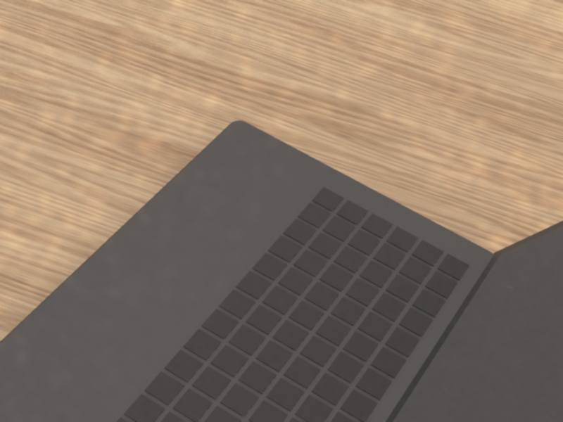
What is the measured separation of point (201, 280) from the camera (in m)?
0.671

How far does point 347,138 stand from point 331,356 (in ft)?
0.684

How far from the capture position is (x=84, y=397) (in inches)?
23.65

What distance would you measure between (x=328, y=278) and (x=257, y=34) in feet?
0.860

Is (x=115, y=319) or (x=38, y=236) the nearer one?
(x=115, y=319)

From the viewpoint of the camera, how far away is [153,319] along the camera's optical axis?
64.5 centimetres

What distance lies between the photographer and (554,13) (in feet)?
3.145

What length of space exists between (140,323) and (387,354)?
14.7 cm

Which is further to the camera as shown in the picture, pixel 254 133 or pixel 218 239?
pixel 254 133

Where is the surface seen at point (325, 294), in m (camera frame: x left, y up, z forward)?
(-0.027, -0.052, 0.678)

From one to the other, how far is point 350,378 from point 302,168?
0.174 m

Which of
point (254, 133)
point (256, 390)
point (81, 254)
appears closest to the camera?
point (256, 390)

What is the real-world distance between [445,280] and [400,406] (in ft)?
0.356

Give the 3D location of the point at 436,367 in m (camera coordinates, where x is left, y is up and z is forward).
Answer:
(-0.089, -0.090, 0.632)

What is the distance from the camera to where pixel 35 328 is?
2.057 feet

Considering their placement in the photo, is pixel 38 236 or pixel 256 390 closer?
pixel 256 390

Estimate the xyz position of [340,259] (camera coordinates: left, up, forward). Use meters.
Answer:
(-0.038, -0.031, 0.700)

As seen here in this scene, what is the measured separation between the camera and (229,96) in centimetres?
81.3

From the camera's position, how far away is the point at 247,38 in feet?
2.835

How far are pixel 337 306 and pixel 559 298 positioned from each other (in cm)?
14.5

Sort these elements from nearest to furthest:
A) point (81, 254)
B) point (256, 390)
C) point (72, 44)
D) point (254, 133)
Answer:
point (256, 390) → point (81, 254) → point (254, 133) → point (72, 44)

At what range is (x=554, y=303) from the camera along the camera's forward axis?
58.4 centimetres

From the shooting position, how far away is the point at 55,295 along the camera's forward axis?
646 mm
